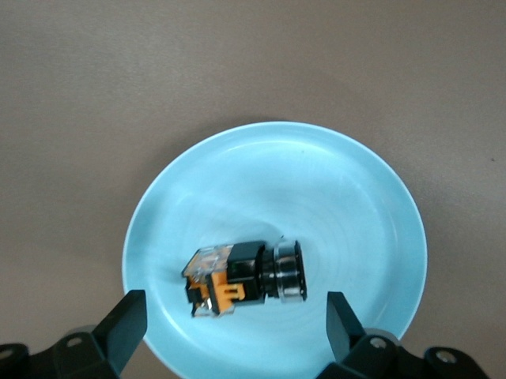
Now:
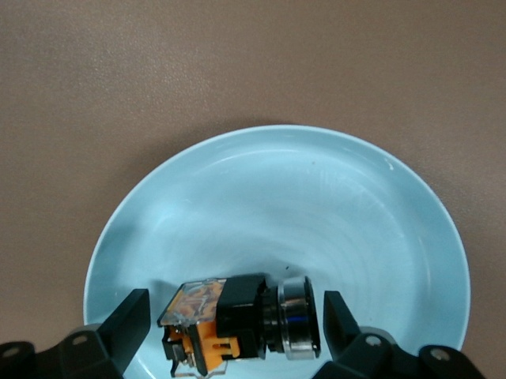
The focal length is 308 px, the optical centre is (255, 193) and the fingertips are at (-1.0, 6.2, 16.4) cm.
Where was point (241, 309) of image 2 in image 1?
[245, 264]
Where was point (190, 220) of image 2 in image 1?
[204, 198]
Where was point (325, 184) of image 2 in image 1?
[312, 168]
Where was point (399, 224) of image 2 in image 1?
[373, 201]
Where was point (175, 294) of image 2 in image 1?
[193, 256]
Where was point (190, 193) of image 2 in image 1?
[204, 176]
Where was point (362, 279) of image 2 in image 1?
[343, 246]
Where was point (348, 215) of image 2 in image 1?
[331, 193]
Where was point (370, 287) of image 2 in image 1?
[349, 253]
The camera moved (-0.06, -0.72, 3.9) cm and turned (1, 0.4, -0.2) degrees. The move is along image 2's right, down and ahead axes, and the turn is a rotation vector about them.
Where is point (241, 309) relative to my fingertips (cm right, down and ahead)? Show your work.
In image 1: (245, 264)
Lens distortion: small
Corrected for the turn = (245, 264) rotated by (-1, -0.4, 0.2) degrees = (243, 270)
Parallax in y = 270 - 309 = -39 px
Pixels from centre = 270 - 193 = 77 px
Depth = (focal length * move down - pixels from centre * move ahead) / parallax = (308 * (-0.72) - 77 * 3.9) / (-39) = (-221.76 - 300.3) / (-39) = -522.06 / (-39) = 13.4 cm
Right of the camera = (x - centre x) * depth / focal length = (241 - 255) * 13.4 / 308 = -0.6 cm
Down from the camera = (y - centre y) * depth / focal length = (309 - 193) * 13.4 / 308 = 5.0 cm
From the fingertips = (right, down, depth) - fingertips = (-0.6, 5.0, 13.4) - (-1.0, 6.2, 16.4) = (0.4, -1.2, -3.0) cm
Between the fingers? maybe
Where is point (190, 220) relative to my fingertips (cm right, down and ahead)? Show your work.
In image 1: (204, 198)
Lens distortion: small
Corrected for the turn = (204, 198) rotated by (-1, -0.4, 0.2) degrees = (202, 203)
Parallax in y = 203 - 220 = -17 px
Pixels from centre = 203 - 193 = 10 px
Depth = (focal length * move down - pixels from centre * move ahead) / parallax = (308 * (-0.72) - 10 * 3.9) / (-17) = (-221.76 - 39) / (-17) = -260.76 / (-17) = 15.3 cm
Right of the camera = (x - centre x) * depth / focal length = (190 - 255) * 15.3 / 308 = -3.2 cm
Down from the camera = (y - centre y) * depth / focal length = (220 - 193) * 15.3 / 308 = 1.3 cm
From the fingertips = (right, down, depth) - fingertips = (-3.2, 1.3, 15.3) - (-1.0, 6.2, 16.4) = (-2.2, -4.9, -1.1) cm
Between the fingers? no
